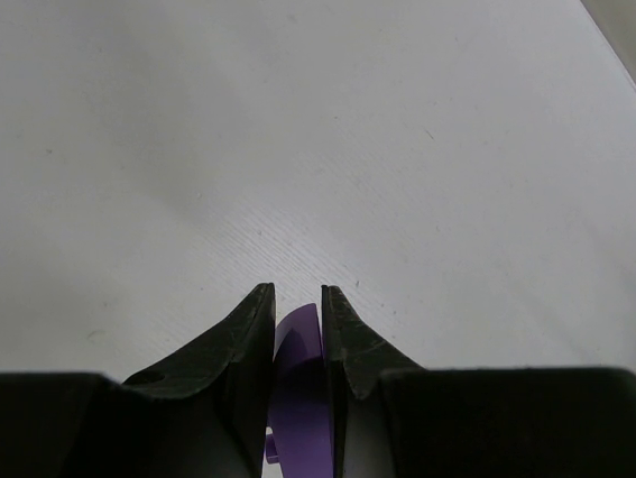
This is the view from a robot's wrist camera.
Find the real distance, not the image one, between point (184, 157) and point (311, 69). I need it in centimetres. A rough figure will do.

12 cm.

Is point (29, 159) more in the foreground than point (507, 199)?

Yes.

Tell me the distance from the camera to point (111, 113). I need it in centimetres. A rough figure will do.

27 cm.

Point (311, 69) and point (184, 157): which of them is farther from the lens?

Point (311, 69).

Which one's further back, point (555, 251) or point (427, 348)?

Point (555, 251).

